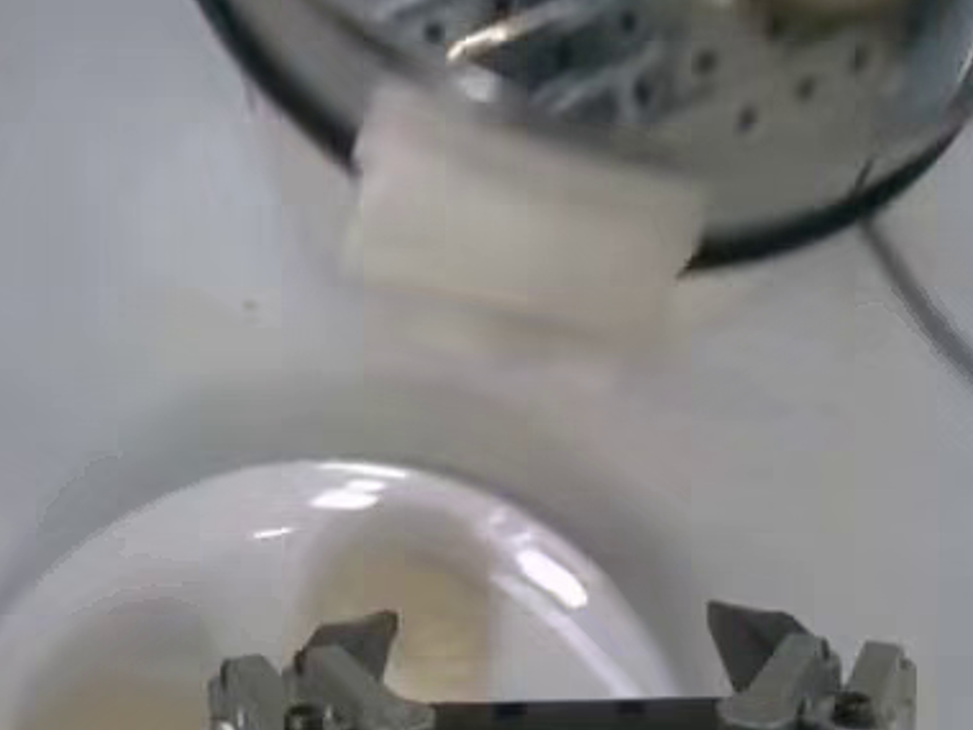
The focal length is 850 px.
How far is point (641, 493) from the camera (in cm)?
39.7
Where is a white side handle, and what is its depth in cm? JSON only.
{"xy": [523, 216], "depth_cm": 20.0}
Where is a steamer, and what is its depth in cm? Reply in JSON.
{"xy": [733, 88], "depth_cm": 27.2}
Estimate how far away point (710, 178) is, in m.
0.209
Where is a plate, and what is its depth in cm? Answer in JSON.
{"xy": [93, 651], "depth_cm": 33.5}
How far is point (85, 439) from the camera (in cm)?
36.3
